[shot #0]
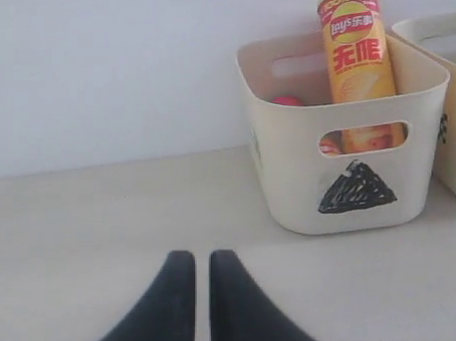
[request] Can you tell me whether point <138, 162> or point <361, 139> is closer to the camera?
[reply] point <361, 139>
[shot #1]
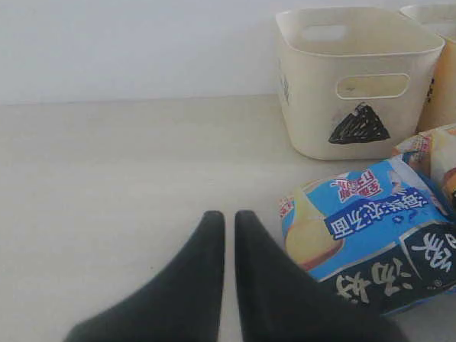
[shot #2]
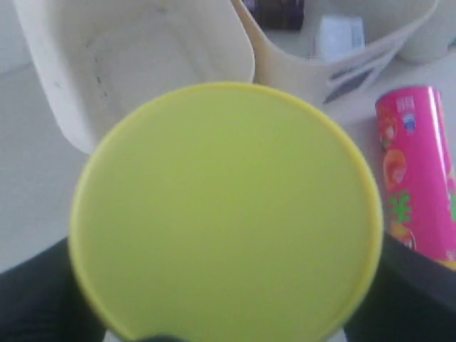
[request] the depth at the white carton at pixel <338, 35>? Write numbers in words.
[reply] three hundred eighty-six millimetres
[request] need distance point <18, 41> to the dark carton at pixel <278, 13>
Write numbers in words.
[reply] three hundred twenty-two millimetres
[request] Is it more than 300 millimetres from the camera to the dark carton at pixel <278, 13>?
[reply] yes
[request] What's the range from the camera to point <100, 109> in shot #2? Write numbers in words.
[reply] four hundred fifty-one millimetres
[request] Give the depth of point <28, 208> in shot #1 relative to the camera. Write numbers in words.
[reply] four hundred thirty-three millimetres
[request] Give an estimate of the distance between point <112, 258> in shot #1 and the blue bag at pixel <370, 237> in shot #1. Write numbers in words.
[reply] two hundred thirty-eight millimetres
